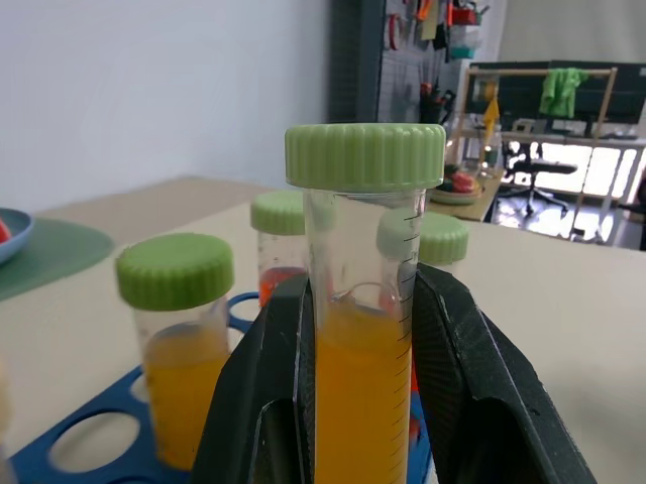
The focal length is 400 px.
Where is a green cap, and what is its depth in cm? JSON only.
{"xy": [176, 271], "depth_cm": 11.8}
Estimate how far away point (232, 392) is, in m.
0.06
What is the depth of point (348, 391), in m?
0.09
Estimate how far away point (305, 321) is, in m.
0.08
